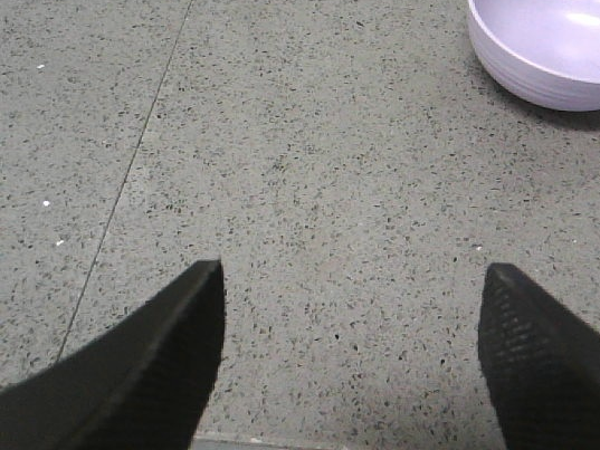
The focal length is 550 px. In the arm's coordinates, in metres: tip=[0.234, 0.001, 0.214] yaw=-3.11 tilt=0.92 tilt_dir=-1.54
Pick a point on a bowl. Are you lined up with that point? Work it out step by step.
Bowl: pixel (581, 20)
Where the gripper would land if it went straight down: (346, 410)
Error right in the picture ≈ 0.157 m
Error up in the picture ≈ 0.245 m
Picture right, in the arm's axes = (cos(yaw), sin(yaw)) = (cos(-3.11), sin(-3.11)) = (-1.000, -0.032)
Picture up, in the arm's axes = (-sin(yaw), cos(yaw)) = (0.032, -1.000)
Move = error right × picture right + error up × picture up = 0.157 × (-1.000, -0.032) + 0.245 × (0.032, -1.000) = (-0.149, -0.250) m
Goal = tip + move = (0.234, 0.001) + (-0.149, -0.250) = (0.085, -0.249) m
Distance to move = √((-0.149)² + (-0.250)²) = 0.291 m
Lined up (within 0.02 m)? 0.291 ≥ 0.02, so no
